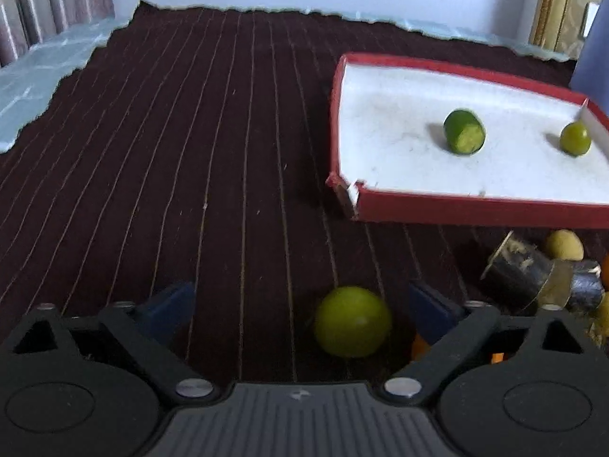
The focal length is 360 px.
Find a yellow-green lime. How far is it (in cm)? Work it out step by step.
Position in the image: (353, 321)
Endpoints: (313, 322), (392, 322)
Apparent span = 392 − 313 = 79 px
Physical span ≈ 3.5 cm
Depth = focal length × physical span / apparent span = 360 × 3.5 / 79 = 15.9 cm
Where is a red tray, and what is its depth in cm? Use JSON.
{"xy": [507, 210], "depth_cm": 19.8}
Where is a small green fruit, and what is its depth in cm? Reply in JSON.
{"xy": [575, 138], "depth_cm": 26.6}
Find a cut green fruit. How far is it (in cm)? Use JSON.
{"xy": [464, 131], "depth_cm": 25.9}
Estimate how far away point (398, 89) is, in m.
0.34
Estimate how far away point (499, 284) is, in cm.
17.0
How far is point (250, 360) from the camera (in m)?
0.15
